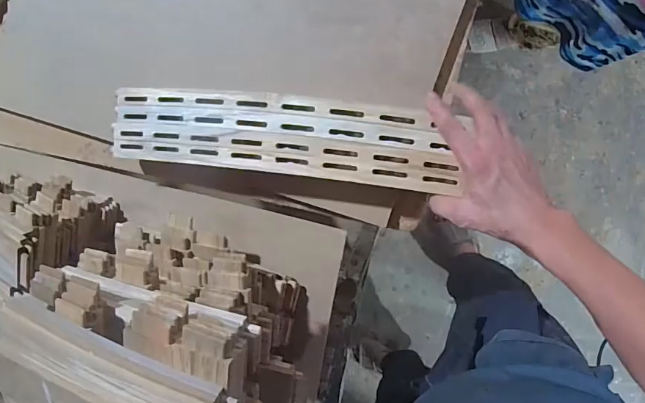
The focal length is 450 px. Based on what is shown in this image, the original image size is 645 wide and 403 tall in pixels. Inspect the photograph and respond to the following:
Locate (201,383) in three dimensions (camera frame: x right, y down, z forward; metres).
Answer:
(-0.092, 0.124, 0.297)

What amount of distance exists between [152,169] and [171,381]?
34.2cm

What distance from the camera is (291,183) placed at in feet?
1.648

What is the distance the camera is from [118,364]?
300mm

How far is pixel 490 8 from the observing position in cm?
109.7

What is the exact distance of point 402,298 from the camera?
1.333 metres

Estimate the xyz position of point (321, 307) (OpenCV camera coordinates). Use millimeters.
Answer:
(-3, 129, 550)

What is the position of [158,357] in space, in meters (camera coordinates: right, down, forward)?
(-0.129, 0.110, 0.310)

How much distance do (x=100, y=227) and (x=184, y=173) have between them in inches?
5.72

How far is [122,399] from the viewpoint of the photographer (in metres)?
0.282

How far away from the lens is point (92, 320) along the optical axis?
34.3 cm

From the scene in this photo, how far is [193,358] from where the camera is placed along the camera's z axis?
0.996 feet

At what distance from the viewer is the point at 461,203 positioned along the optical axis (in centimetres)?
42.1

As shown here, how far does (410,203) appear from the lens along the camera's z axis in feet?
1.630
